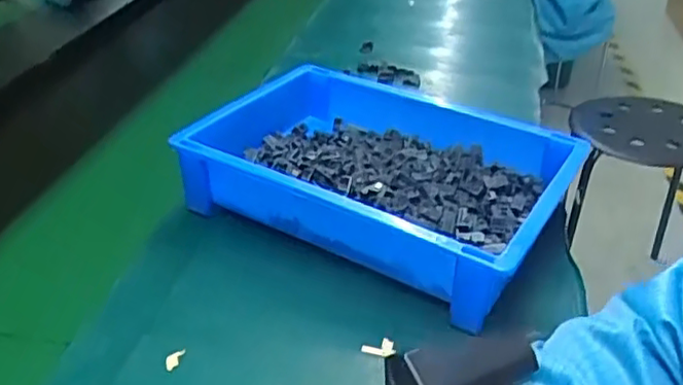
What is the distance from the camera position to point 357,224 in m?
0.48

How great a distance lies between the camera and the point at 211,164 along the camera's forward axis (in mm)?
535

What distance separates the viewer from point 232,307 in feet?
1.61

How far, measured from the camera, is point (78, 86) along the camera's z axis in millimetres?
1321

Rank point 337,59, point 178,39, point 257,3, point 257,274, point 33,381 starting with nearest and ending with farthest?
1. point 33,381
2. point 257,274
3. point 337,59
4. point 257,3
5. point 178,39

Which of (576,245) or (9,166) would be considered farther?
(576,245)

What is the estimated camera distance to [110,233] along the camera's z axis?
5.075ft

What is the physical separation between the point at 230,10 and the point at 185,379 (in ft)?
2.67

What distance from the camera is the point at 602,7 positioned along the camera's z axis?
2.23m

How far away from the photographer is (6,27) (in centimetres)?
126.4

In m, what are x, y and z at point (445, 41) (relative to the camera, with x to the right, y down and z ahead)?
(0.152, -0.220, 0.952)

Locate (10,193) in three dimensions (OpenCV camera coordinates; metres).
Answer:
(-0.749, 0.001, 1.478)

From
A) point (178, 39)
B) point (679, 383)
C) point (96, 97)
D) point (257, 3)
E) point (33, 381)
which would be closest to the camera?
point (679, 383)

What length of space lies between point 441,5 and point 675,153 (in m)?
0.59

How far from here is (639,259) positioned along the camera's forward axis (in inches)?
65.17

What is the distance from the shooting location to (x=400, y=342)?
46.0cm

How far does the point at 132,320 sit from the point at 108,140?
1038 mm

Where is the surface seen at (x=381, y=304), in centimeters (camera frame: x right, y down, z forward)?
(2.9, 8.3, 48.4)

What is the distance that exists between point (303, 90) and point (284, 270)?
0.744ft

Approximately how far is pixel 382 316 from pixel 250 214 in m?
0.15

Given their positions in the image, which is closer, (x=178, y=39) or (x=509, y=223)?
(x=509, y=223)

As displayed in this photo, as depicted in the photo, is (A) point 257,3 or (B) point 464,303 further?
(A) point 257,3

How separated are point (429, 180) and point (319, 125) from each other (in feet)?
0.57
